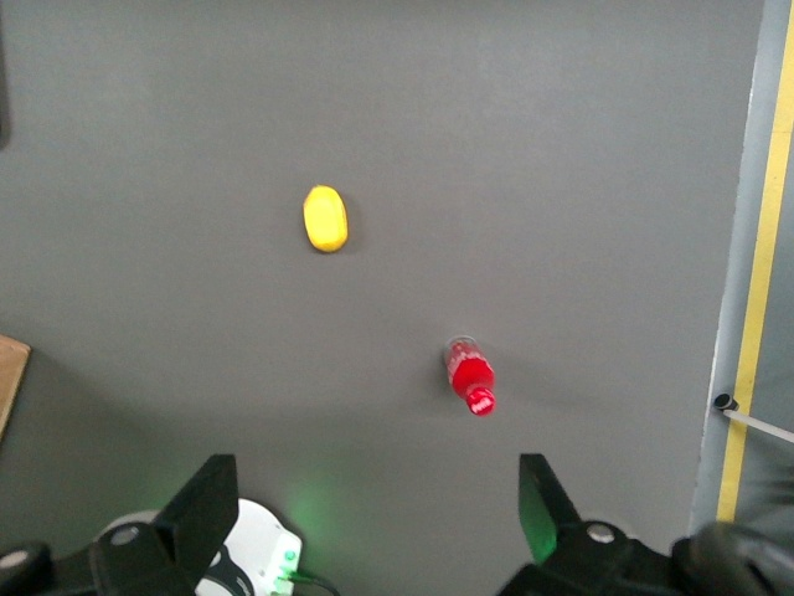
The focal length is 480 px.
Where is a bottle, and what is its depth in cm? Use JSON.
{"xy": [469, 373], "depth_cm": 52.6}
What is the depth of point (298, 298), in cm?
65.3
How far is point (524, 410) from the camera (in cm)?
68.0
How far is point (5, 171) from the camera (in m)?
0.624
